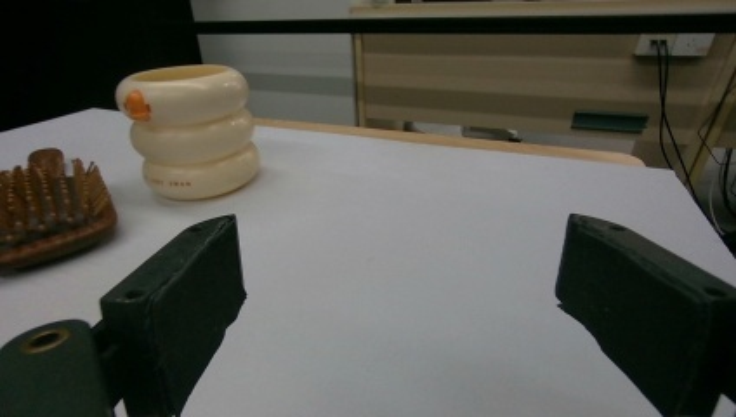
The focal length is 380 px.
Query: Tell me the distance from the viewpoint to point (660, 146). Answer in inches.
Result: 48.2 inches.
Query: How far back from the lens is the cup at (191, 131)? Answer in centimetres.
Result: 29.6 centimetres.
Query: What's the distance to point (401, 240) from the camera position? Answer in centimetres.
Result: 26.5 centimetres.
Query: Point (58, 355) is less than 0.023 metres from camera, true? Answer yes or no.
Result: No.
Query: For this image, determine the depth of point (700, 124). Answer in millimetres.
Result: 1156 millimetres.
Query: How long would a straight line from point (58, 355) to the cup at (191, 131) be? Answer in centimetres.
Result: 27.2 centimetres.
